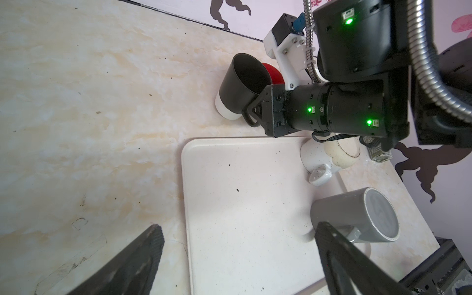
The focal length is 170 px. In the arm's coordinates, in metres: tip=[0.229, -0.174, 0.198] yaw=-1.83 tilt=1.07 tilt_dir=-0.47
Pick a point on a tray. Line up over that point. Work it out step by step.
Tray: at (243, 204)
Where the gripper would land: (190, 245)
Error right in the image ≈ 0.083 m
Error up in the image ≈ 0.060 m
Image right, in the arm's axes = (cos(yaw), sin(yaw)) = (cos(-1.83), sin(-1.83)) = (-0.256, -0.967)
Image up, in the arm's axes = (-sin(yaw), cos(yaw)) = (0.967, -0.256)
Move = error right * image right + error up * image up = 0.083 * (-0.256, -0.967) + 0.060 * (0.967, -0.256) = (0.037, -0.096) m
Target = tip + move = (0.229, -0.174) + (0.037, -0.096) = (0.266, -0.270) m
Length of the move = sqrt(0.037^2 + (-0.096)^2) = 0.103 m
Already lined up (within 0.02 m)? 0.103 >= 0.02, so no
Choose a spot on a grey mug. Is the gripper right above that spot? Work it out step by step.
Grey mug: at (352, 217)
Where the gripper would land: (190, 245)
Error right in the image ≈ 0.241 m
Error up in the image ≈ 0.036 m
Image right, in the arm's axes = (cos(yaw), sin(yaw)) = (cos(-1.83), sin(-1.83)) = (-0.256, -0.967)
Image up, in the arm's axes = (-sin(yaw), cos(yaw)) = (0.967, -0.256)
Move = error right * image right + error up * image up = 0.241 * (-0.256, -0.967) + 0.036 * (0.967, -0.256) = (-0.027, -0.242) m
Target = tip + move = (0.229, -0.174) + (-0.027, -0.242) = (0.202, -0.416) m
Length of the move = sqrt((-0.027)^2 + (-0.242)^2) = 0.244 m
Lined up (within 0.02 m)? 0.244 >= 0.02, so no
